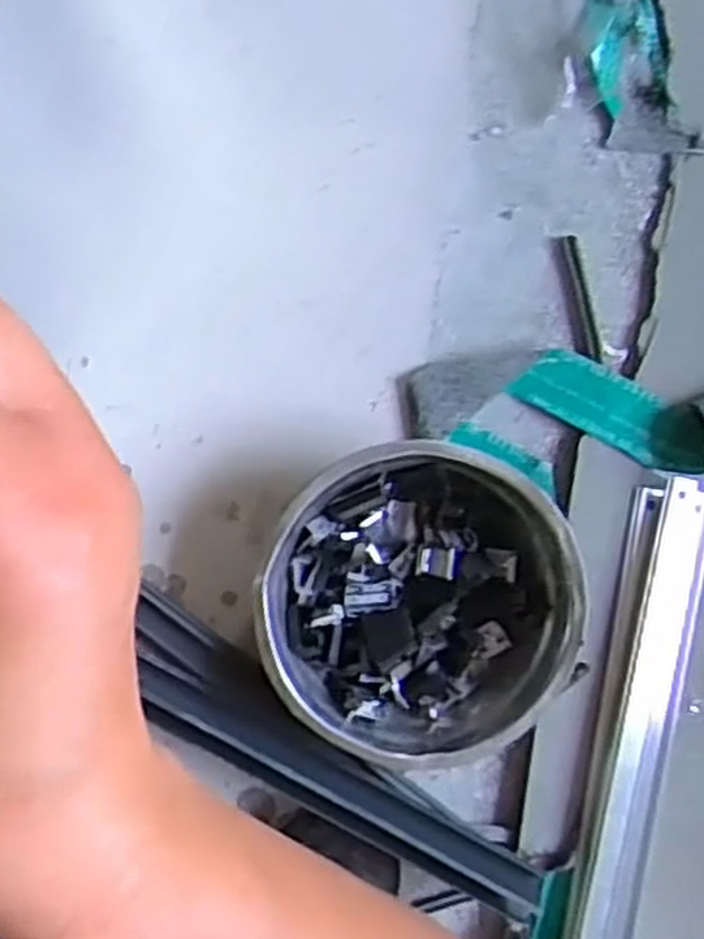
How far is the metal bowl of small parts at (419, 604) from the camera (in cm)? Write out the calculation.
Endpoints: (253, 604), (586, 604)
Actual span ≈ 19.6 cm
Apparent span = 586 − 253 = 333 px
Focal length ≈ 960 px
Distance from the camera = focal length × actual span / apparent span = 960 × 19.6 / 333 = 56.5 cm
